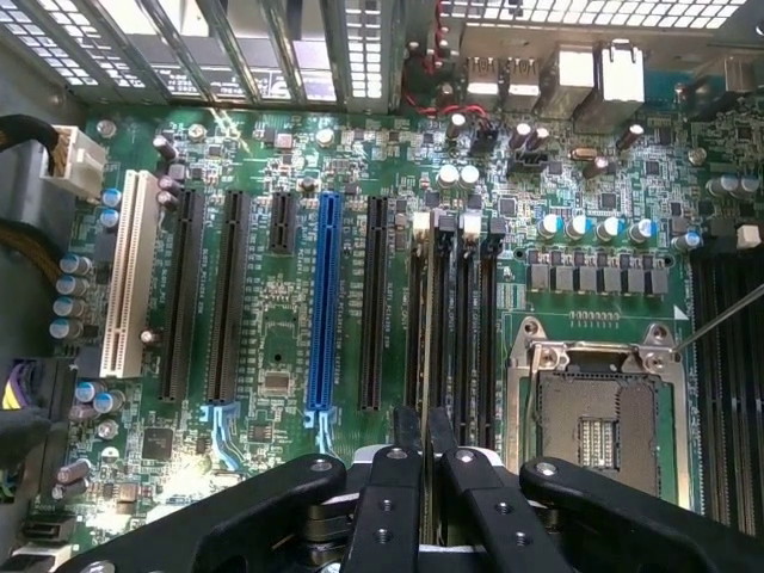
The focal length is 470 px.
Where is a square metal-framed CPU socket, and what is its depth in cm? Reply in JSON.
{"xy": [598, 418], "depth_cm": 19.2}
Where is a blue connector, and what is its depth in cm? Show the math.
Location: (324, 300)
Edges: (319, 412), (332, 193)
Size in the image = √((332 − 319)² + (412 − 193)²) = 219 px
Physical size ≈ 8.9 cm
Depth = focal length × physical size / size in the image = 470 × 8.9 / 219 = 19.1 cm
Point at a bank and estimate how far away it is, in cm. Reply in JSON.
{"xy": [460, 322], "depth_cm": 19.6}
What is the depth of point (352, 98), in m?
0.20
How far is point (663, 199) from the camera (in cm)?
20.7
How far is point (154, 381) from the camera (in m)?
0.19
